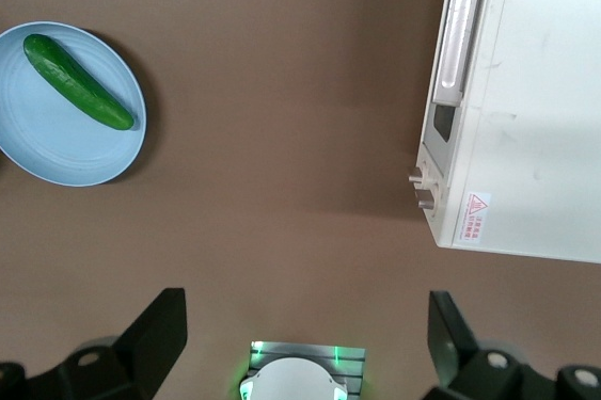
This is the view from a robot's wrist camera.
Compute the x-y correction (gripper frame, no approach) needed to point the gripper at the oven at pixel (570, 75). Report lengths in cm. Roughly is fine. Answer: It's 21 cm to the right and 9 cm up in the gripper's frame.
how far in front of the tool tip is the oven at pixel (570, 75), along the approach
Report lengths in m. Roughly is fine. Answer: Approximately 0.22 m.
